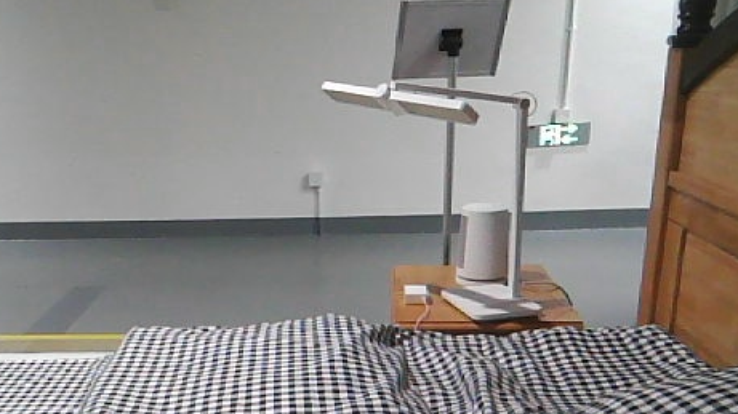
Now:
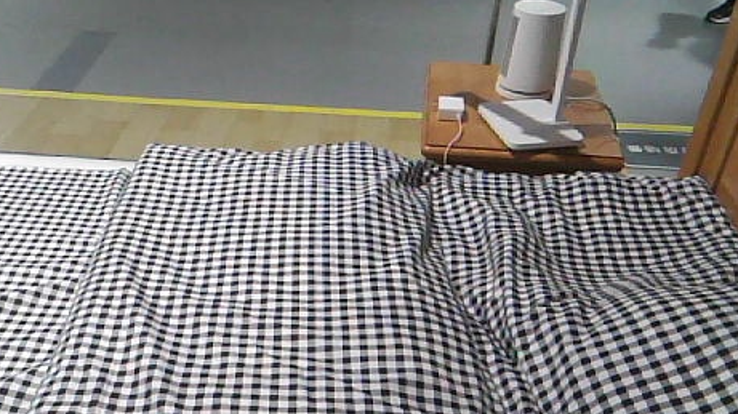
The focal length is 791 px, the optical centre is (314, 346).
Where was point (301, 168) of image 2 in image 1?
[279, 332]
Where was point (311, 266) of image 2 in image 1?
[292, 401]
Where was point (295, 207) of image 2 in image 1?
[274, 359]
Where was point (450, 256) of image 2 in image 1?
[428, 396]
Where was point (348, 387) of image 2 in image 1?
out of view
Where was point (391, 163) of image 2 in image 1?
[364, 325]
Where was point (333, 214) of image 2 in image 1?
[312, 362]
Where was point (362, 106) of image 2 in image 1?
hidden
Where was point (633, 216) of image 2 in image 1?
[599, 357]
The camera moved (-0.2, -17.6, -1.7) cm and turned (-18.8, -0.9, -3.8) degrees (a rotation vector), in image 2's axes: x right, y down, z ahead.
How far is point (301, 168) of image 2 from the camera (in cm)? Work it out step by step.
Match in image 1: (279, 332)
Lens distortion: small
Corrected for the turn = (279, 332) rotated by (18.8, 0.9, 3.8) degrees = (300, 59)
Shift in y = 59 − 168 = -109 px
Pixels from centre = 59 − 346 = -287 px
Depth = (focal length × move down − pixels from centre × move ahead) ÷ shift = (791 × (-17.6) − (-287) × (-1.7)) ÷ (-109) = (-13921.6 − 487.9) ÷ (-109) = -14409.5 ÷ (-109) = 132.2 cm
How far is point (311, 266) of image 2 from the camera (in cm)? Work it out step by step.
Match in image 1: (292, 401)
Lens distortion: small
Corrected for the turn = (292, 401) rotated by (18.8, 0.9, 3.8) degrees = (309, 136)
Shift in y = 136 − 266 = -130 px
Pixels from centre = 136 − 346 = -210 px
Depth = (focal length × move down − pixels from centre × move ahead) ÷ shift = (791 × (-17.6) − (-210) × (-1.7)) ÷ (-130) = (-13921.6 − 357) ÷ (-130) = -14278.6 ÷ (-130) = 109.8 cm
